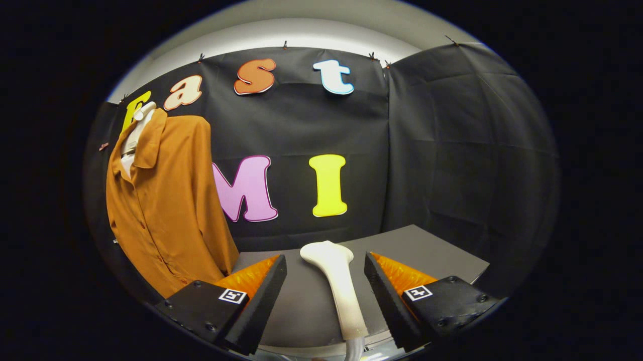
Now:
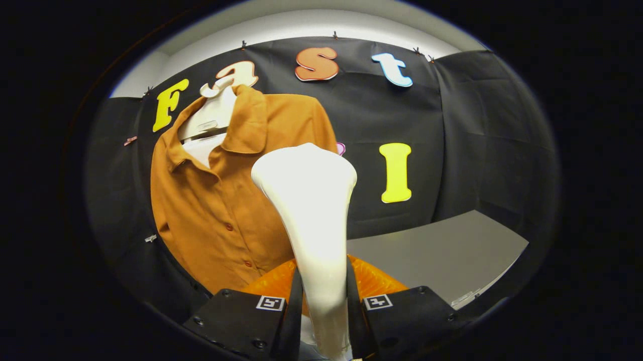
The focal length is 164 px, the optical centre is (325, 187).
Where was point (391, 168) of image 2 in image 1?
[322, 181]
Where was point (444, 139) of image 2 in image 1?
[389, 148]
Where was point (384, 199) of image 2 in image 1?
[315, 213]
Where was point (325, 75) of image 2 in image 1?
[260, 88]
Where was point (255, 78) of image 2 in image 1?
[199, 93]
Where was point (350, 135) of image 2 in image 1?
[277, 147]
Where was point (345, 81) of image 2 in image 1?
[281, 92]
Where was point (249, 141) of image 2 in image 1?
[147, 159]
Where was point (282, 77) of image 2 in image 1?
[221, 91]
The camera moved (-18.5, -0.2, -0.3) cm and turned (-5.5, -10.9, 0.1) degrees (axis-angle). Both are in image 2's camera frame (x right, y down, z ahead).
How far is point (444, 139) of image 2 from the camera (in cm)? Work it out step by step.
Match in image 1: (389, 148)
Lens distortion: too large to triangulate
Depth ~ 74.0 cm
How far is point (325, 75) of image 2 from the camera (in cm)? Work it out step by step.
Match in image 1: (260, 88)
Lens distortion: too large to triangulate
Depth ~ 56.7 cm
